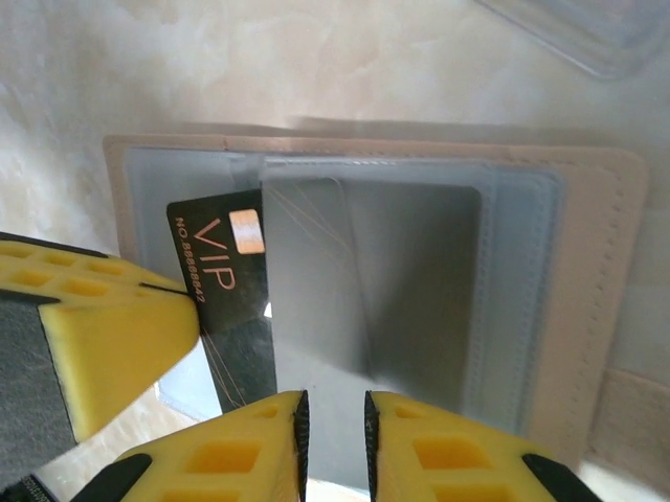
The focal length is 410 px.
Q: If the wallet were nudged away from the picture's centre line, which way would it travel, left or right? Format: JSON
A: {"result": "right"}
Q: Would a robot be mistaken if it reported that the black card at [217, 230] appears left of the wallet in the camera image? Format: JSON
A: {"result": "no"}
